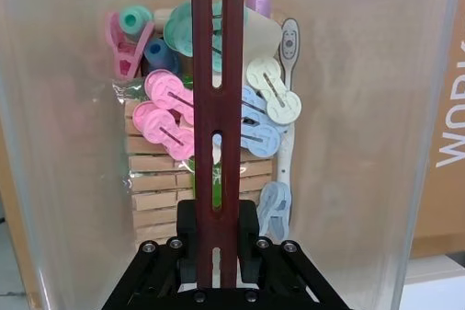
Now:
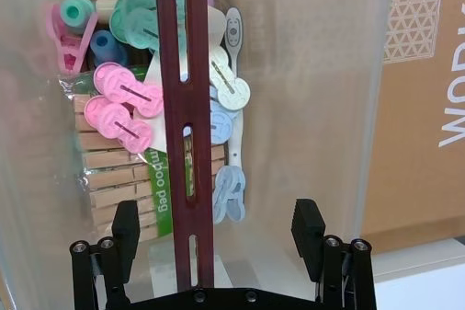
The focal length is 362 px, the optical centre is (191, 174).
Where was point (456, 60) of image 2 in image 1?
[454, 90]
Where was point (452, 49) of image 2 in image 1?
[452, 80]
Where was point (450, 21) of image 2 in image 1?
[451, 55]
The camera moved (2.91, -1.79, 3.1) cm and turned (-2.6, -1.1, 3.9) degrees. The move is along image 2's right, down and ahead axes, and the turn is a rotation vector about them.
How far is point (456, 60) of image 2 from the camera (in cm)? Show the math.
Same point in image 1: (454, 90)
Lens distortion: small
Corrected for the turn = (454, 90) rotated by (2.6, 1.1, -3.9) degrees = (461, 53)
Shift in y = 53 - 60 = -7 px, too small to triangulate
Estimated depth ≈ 34.8 cm
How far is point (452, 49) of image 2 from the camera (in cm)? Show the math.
Same point in image 1: (452, 80)
Lens distortion: small
Corrected for the turn = (452, 80) rotated by (2.6, 1.1, -3.9) degrees = (459, 42)
Shift in x = 459 - 452 = 7 px, too small to triangulate
Estimated depth ≈ 34.3 cm
